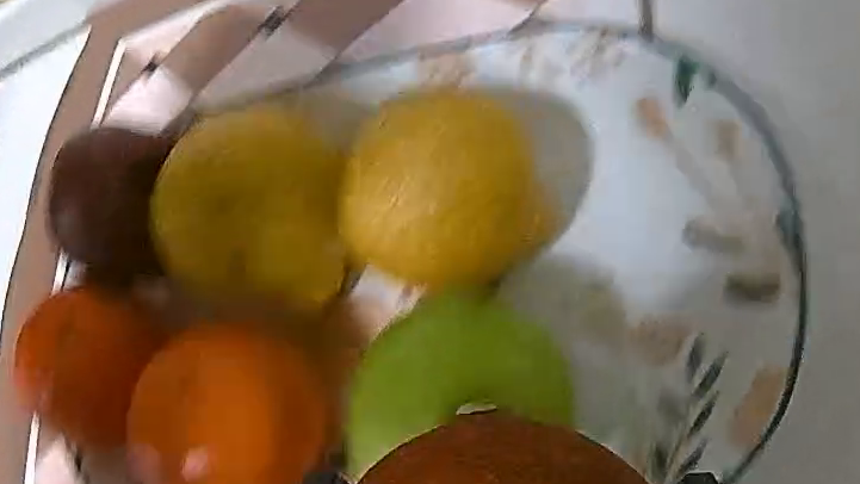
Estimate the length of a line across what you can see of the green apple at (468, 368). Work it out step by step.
Physical size ≈ 5.0 cm
Opposite edges: (344, 399), (558, 346)
Size in the image = √((558 - 344)² + (399 - 346)²) = 220 px
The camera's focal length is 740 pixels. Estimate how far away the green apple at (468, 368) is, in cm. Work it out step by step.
Depth = focal length × physical size / size in the image = 740 × 5.0 / 220 = 16.8 cm
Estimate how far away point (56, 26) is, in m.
0.38
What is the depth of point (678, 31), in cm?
22.2
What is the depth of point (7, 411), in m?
0.31
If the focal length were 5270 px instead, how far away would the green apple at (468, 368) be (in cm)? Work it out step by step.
Depth = focal length × physical size / size in the image = 5270 × 5.0 / 220 = 119.8 cm
